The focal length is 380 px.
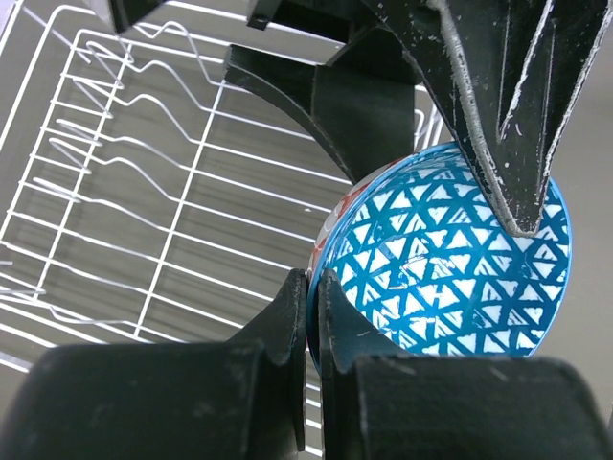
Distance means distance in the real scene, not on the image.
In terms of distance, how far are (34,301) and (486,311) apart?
40.9 centimetres

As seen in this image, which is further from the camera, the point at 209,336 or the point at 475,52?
the point at 209,336

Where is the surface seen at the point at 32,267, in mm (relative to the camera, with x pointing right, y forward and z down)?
(-282, 373, 38)

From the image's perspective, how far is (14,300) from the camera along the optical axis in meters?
0.372

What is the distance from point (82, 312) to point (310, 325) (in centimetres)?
34.5

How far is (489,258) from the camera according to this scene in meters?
0.179

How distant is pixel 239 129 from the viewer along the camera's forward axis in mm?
367

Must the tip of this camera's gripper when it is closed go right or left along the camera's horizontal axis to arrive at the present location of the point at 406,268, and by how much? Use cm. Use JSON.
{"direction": "right", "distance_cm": 4.5}

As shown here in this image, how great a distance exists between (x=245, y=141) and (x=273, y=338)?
1.020ft

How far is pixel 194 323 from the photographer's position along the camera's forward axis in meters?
0.352

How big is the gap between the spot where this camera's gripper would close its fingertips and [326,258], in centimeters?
2.8

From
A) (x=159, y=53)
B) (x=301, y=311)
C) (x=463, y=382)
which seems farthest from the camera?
(x=159, y=53)

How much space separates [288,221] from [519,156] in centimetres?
25.2

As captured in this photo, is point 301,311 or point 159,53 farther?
point 159,53

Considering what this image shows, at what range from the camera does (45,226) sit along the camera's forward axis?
37.6cm

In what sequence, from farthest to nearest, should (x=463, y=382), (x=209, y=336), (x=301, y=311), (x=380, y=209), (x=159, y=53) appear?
(x=159, y=53), (x=209, y=336), (x=380, y=209), (x=301, y=311), (x=463, y=382)

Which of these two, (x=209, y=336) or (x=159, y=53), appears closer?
(x=209, y=336)

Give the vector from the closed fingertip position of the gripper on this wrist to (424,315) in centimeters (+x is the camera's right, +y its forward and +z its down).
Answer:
(5.4, 3.3, 2.2)

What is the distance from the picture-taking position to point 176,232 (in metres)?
0.361

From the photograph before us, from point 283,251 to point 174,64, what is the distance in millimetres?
224

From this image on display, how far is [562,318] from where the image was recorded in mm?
322

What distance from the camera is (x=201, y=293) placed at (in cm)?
35.5

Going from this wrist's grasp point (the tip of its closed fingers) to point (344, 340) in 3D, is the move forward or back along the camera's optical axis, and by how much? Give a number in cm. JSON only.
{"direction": "back", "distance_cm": 7.0}

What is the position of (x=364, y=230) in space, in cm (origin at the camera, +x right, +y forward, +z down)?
(2.4, 16.9, 0.0)

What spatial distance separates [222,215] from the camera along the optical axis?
35.9cm

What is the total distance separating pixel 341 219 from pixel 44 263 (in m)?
0.373

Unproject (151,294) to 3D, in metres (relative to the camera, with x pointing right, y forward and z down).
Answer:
(-0.153, 0.356, 0.061)
